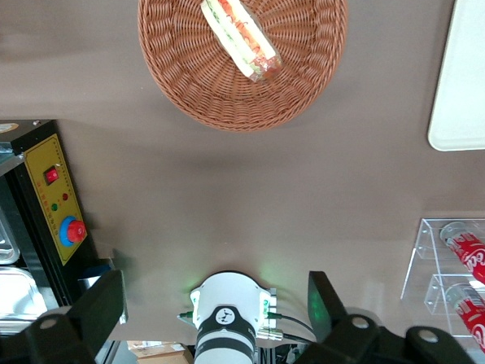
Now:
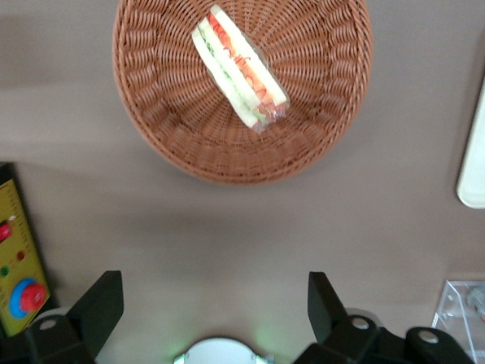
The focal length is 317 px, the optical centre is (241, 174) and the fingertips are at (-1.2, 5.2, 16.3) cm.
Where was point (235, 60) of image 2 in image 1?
[236, 25]
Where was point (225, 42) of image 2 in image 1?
[227, 11]
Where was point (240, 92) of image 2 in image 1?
[240, 50]
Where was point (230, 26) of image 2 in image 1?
out of view
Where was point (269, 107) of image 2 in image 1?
[262, 60]
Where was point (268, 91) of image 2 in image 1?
[261, 48]
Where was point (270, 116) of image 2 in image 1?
[263, 67]
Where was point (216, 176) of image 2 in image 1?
[223, 124]
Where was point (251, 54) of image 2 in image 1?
[248, 19]
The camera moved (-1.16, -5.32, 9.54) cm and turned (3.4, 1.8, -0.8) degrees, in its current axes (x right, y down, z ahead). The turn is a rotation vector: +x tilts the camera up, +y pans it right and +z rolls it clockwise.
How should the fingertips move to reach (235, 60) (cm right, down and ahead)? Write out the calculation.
Same point in image 1: (236, 25)
Lens distortion: small, but the point shifts too little to triangulate reliably
Estimated depth ~ 32.3 cm
Right of the camera = (x - centre x) * depth / focal length = (235 - 241) * 32.3 / 317 = -0.6 cm
Down from the camera = (y - centre y) * depth / focal length = (60 - 174) * 32.3 / 317 = -11.6 cm
Offset = (right, down, depth) - fingertips = (-0.6, -11.6, 32.3) - (-1.2, 5.2, 16.3) = (0.6, -16.8, 16.0) cm
Between the fingers? no
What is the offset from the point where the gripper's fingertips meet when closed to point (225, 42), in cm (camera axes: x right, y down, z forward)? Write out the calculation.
Same point in image 1: (227, 11)
Lens distortion: small
Corrected for the turn = (227, 11) rotated by (-3.4, -1.8, 0.8) degrees = (220, 34)
Parallax in y = 34 - 42 = -8 px, too small to triangulate
Estimated depth ~ 33.1 cm
Right of the camera = (x - centre x) * depth / focal length = (225 - 241) * 33.1 / 317 = -1.7 cm
Down from the camera = (y - centre y) * depth / focal length = (42 - 174) * 33.1 / 317 = -13.8 cm
Offset = (right, down, depth) - fingertips = (-1.7, -13.8, 33.1) - (-1.2, 5.2, 16.3) = (-0.5, -19.0, 16.8) cm
Between the fingers? no
